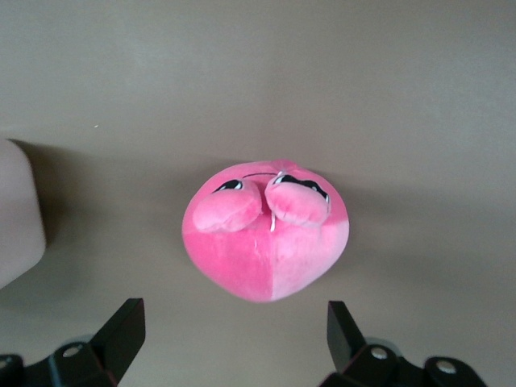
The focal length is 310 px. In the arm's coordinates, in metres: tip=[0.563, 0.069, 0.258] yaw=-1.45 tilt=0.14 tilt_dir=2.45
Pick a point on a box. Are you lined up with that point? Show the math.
Box: pixel (16, 217)
Going straight down, the gripper lands at: (260, 232)
Gap right in the picture: about -0.321 m
Gap up in the picture: about -0.014 m (measured parallel to the ground, though from here the point appears above the landing spot)
Picture right, in the arm's axes = (cos(yaw), sin(yaw)) = (cos(-1.45), sin(-1.45)) = (0.121, -0.993)
Picture up, in the arm's axes = (-sin(yaw), cos(yaw)) = (0.993, 0.121)
Move = gap right * picture right + gap up * picture up = -0.321 * (0.121, -0.993) + (-0.014) * (0.993, 0.121) = (-0.053, 0.317) m
New position = tip + move = (0.563, 0.069) + (-0.053, 0.317) = (0.510, 0.386) m
Distance to move = sqrt((-0.053)^2 + 0.317^2) = 0.321 m
Lined up (within 0.02 m)? 0.321 >= 0.02, so no
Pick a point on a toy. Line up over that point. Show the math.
Toy: pixel (266, 235)
Going straight down, the gripper lands at: (260, 232)
Gap right in the picture: about 0.006 m
Gap up in the picture: about -0.002 m
Picture right, in the arm's axes = (cos(yaw), sin(yaw)) = (cos(-1.45), sin(-1.45)) = (0.121, -0.993)
Picture up, in the arm's axes = (-sin(yaw), cos(yaw)) = (0.993, 0.121)
Move = gap right * picture right + gap up * picture up = 0.006 * (0.121, -0.993) + (-0.002) * (0.993, 0.121) = (-0.001, -0.006) m
New position = tip + move = (0.563, 0.069) + (-0.001, -0.006) = (0.562, 0.063) m
Distance to move = sqrt((-0.001)^2 + (-0.006)^2) = 0.006 m
Already lined up (within 0.02 m)? 0.006 < 0.02, so yes
